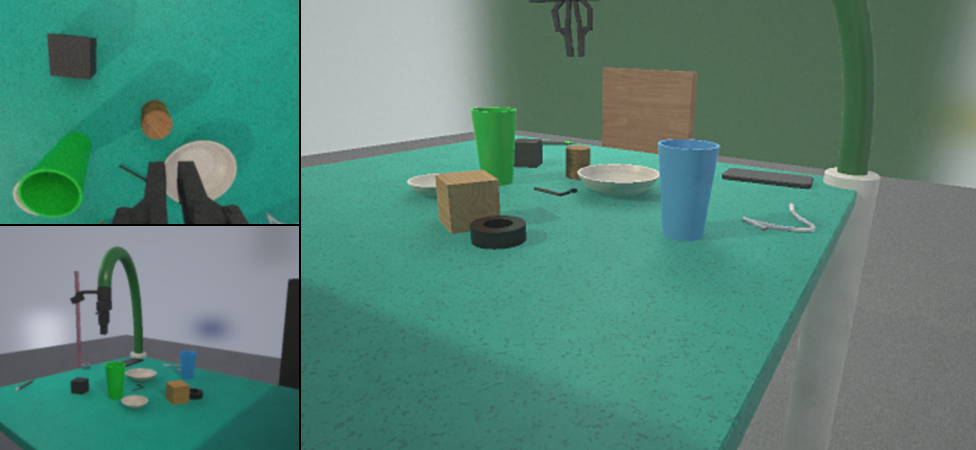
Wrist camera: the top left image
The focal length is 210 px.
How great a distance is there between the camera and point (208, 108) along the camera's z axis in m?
0.332

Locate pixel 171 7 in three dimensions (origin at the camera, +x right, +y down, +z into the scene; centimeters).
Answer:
(2.8, -13.2, 28.3)

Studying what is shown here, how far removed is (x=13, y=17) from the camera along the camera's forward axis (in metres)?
0.277

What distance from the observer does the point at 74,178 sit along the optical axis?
9.04 inches

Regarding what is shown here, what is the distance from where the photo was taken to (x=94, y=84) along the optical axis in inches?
12.20

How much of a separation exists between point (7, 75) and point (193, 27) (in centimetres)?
25.7

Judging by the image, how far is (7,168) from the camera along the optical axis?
34.7cm

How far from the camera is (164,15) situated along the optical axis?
0.937 ft

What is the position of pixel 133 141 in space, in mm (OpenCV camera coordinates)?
(-25, 48, 344)

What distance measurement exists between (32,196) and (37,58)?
6.91 inches

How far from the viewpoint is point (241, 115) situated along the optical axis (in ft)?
1.111

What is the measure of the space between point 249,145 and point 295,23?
191mm

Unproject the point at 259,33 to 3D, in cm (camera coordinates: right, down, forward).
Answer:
(15.2, -10.7, 29.9)

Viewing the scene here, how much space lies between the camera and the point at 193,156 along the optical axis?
355 mm

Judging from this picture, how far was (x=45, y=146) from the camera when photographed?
338 millimetres
